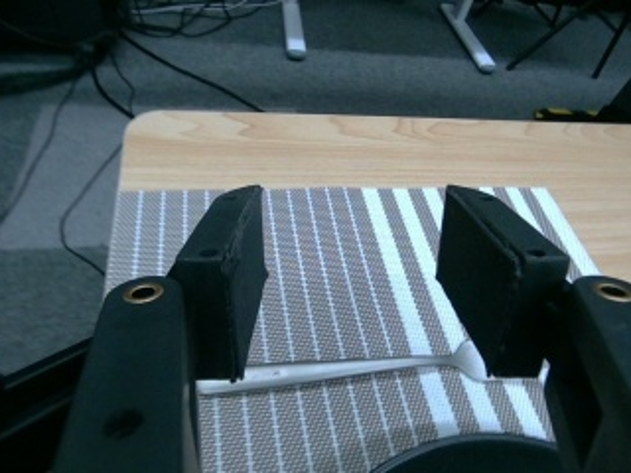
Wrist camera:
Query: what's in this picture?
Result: Two black gripper fingers hover over a light wooden table with a grey and white striped mat, a pale utensil lying across it, and cables on the carpet behind.
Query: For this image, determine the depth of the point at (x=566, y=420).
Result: 6.8 centimeters.
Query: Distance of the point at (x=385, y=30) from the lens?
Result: 179.7 centimeters.
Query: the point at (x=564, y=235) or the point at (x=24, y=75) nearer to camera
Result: The point at (x=564, y=235).
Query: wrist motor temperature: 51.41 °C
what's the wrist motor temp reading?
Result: The wrist motor temperature is 51.41 °C.
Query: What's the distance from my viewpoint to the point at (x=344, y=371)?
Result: 21.0 centimeters.
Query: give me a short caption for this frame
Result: A robot gripper reaches over a striped placemat on a wooden table.
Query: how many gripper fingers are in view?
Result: Two gripper fingers are in view.
